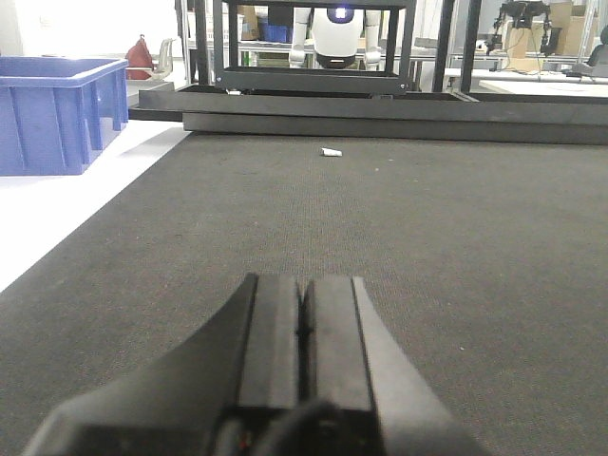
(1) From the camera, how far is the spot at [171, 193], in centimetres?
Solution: 63.6
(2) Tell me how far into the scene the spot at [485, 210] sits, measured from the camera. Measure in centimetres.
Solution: 59.9
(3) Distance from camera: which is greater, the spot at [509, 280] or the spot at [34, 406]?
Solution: spot at [509, 280]
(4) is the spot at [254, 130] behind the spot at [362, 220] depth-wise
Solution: yep
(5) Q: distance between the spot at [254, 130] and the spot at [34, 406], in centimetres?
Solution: 73.9
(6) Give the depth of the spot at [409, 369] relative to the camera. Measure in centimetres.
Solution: 8.6
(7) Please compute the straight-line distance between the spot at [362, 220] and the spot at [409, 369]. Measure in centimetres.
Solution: 47.3
